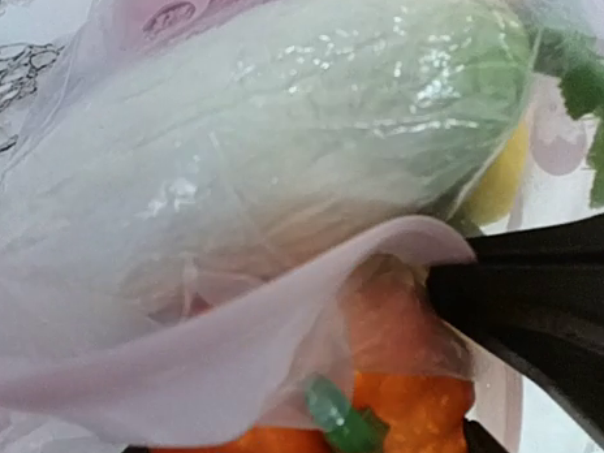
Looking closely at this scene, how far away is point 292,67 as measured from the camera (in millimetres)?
67

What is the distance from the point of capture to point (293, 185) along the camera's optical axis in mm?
72

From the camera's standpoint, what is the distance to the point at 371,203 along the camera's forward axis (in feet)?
0.246

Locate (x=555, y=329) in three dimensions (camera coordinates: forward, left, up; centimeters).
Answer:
(6.9, -4.6, -1.9)

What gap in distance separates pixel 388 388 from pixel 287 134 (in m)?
0.049

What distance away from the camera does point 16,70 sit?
0.164 metres

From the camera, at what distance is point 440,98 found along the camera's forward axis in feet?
0.220

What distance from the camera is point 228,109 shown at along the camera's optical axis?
0.070 meters

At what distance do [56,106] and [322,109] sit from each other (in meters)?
0.152

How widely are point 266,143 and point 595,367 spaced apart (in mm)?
84

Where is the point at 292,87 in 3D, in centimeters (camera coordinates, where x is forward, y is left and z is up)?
(6.7, 0.2, 2.2)

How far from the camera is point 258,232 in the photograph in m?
0.076

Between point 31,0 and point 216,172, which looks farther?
point 31,0

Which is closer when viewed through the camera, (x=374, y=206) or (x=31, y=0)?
(x=374, y=206)

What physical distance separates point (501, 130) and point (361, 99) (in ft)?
0.086

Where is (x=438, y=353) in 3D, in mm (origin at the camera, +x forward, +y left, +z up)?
(85, -28, -26)

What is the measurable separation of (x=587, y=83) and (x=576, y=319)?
1.85 inches

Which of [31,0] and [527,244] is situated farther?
[31,0]

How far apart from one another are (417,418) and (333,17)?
7.3 cm

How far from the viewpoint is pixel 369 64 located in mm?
66

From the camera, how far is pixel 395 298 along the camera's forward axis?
0.087 meters
